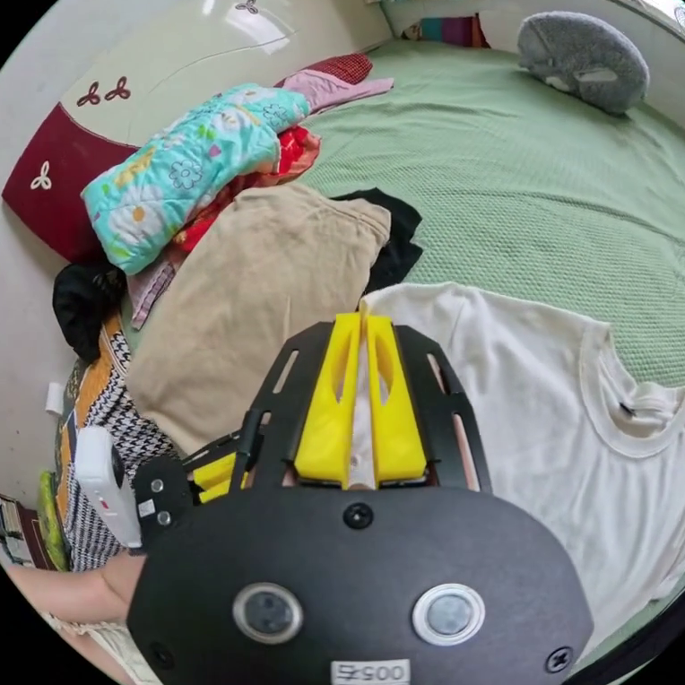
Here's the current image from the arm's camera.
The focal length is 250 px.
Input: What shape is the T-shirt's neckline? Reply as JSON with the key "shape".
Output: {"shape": "round"}
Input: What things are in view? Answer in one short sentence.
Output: A bed with a green cover holds a white T-shirt, beige cloth, black garments, a floral bundle and a fuzzy grey object, with a black and yellow gripper in front.
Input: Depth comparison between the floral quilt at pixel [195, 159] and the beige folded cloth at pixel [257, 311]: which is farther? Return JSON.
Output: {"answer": "floral quilt"}
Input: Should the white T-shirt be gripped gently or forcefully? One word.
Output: Gently
